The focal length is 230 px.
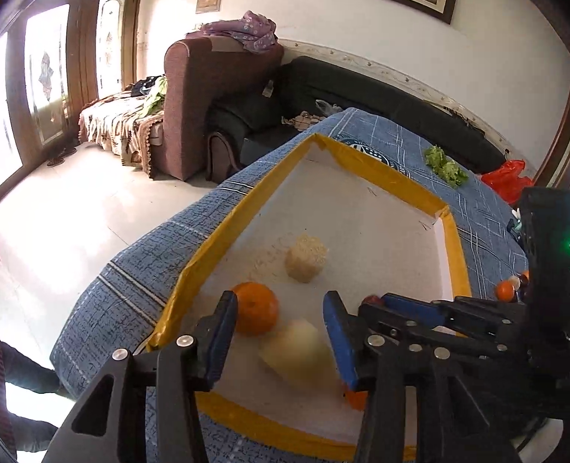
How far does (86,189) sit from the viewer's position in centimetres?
120.8

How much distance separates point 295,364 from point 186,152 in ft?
4.54

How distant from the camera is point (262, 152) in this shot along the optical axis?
115.1 cm

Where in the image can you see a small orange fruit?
[356, 398]

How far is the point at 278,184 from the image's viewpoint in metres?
0.24

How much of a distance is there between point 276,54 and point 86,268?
1.84 m

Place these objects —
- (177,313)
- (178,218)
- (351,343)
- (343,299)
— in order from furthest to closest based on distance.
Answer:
(178,218)
(343,299)
(177,313)
(351,343)

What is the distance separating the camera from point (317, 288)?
18.1 centimetres

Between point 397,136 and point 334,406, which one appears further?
point 397,136

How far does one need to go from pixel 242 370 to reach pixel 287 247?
0.11m

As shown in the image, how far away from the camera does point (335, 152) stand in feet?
0.99

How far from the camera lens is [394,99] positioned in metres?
1.20

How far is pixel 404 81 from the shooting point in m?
1.22

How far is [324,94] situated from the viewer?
133.6 centimetres

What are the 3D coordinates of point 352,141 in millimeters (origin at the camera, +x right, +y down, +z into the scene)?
(135, -177, 415)

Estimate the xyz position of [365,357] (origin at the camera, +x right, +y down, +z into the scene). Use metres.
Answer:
(0.030, 0.046, 0.070)

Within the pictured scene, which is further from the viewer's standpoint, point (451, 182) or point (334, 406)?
point (451, 182)

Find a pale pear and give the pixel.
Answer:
(301, 353)

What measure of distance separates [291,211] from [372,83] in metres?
1.50
